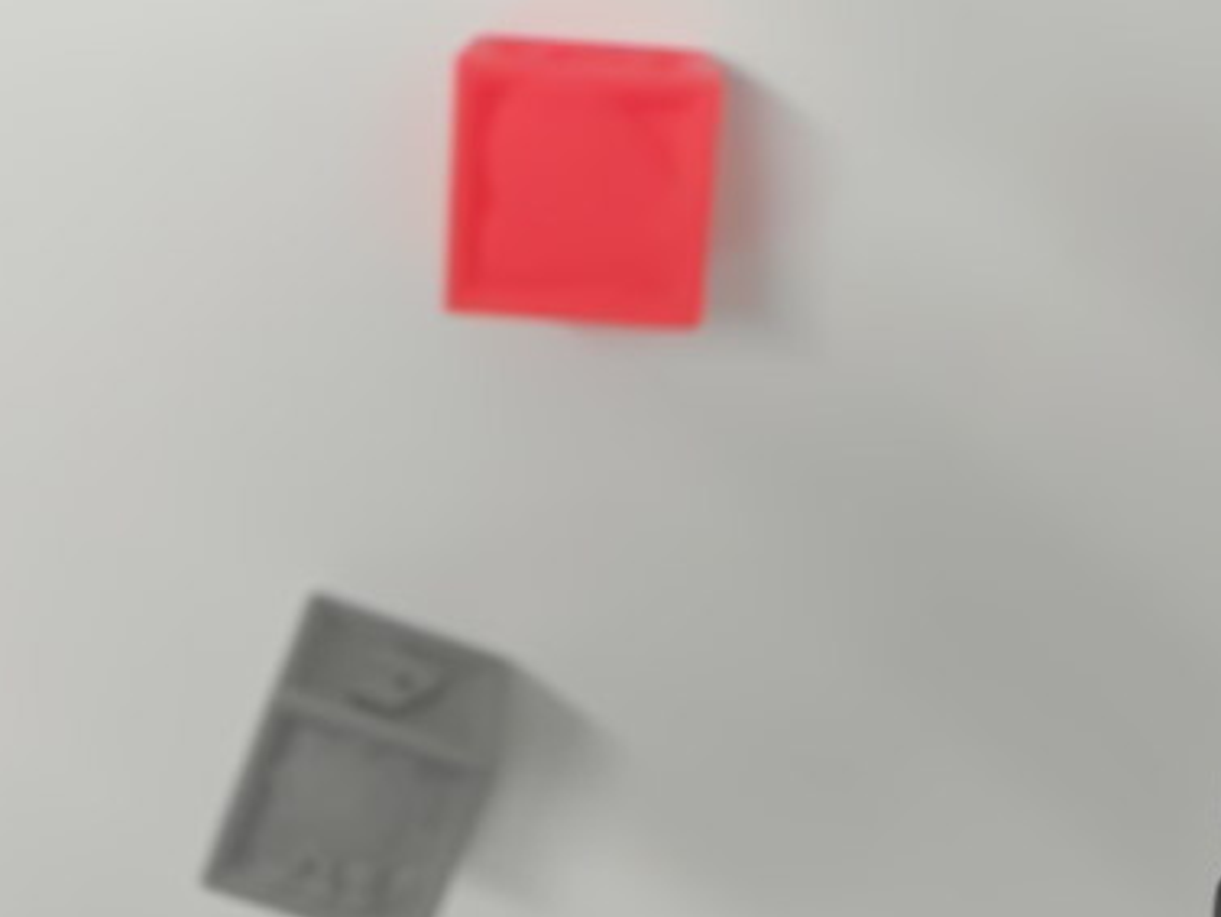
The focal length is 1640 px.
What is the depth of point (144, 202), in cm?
38.9
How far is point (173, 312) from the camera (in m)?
0.397
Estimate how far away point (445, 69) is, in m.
0.381
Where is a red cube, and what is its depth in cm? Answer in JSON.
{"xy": [578, 137], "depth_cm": 33.4}
